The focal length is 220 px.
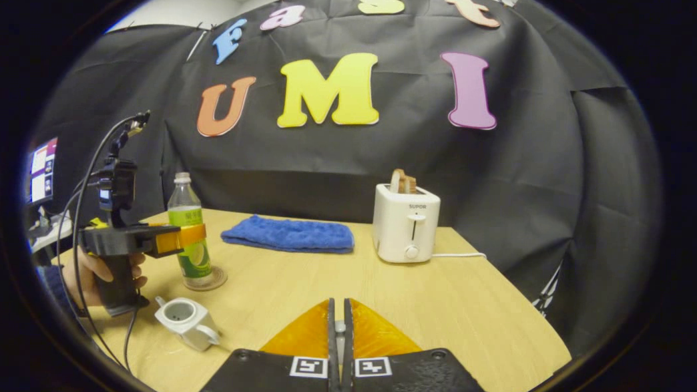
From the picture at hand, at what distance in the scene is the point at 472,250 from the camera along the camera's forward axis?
523 mm

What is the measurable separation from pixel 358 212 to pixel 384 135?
11.73 inches

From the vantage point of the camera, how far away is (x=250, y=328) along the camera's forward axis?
22.9cm

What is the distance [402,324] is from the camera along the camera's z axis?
0.256 meters

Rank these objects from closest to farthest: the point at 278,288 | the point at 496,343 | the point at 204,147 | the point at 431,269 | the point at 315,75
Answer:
1. the point at 496,343
2. the point at 278,288
3. the point at 431,269
4. the point at 315,75
5. the point at 204,147

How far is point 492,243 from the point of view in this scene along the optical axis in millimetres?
634

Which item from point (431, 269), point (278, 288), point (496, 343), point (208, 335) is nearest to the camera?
point (208, 335)

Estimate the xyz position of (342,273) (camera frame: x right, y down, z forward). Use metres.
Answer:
(-0.010, 0.178, 0.423)

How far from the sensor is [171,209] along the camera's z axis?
0.263m

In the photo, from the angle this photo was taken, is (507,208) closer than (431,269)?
No

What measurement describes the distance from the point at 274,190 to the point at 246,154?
0.209 metres

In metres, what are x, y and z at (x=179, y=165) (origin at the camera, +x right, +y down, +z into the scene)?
(-0.880, -0.218, 0.896)

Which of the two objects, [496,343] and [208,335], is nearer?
[208,335]

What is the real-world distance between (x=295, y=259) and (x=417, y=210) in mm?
297

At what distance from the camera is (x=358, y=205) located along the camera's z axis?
0.738m

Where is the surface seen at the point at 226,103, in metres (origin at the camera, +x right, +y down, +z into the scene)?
(-0.522, -0.486, 0.785)

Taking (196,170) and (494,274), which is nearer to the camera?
(494,274)

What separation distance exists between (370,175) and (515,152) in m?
0.506

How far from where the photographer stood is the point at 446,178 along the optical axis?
64.5cm

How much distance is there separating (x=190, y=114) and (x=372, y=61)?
90.3 cm

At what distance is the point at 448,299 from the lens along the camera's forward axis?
0.315 metres

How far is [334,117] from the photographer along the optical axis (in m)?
0.695

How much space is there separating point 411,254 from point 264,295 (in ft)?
1.036
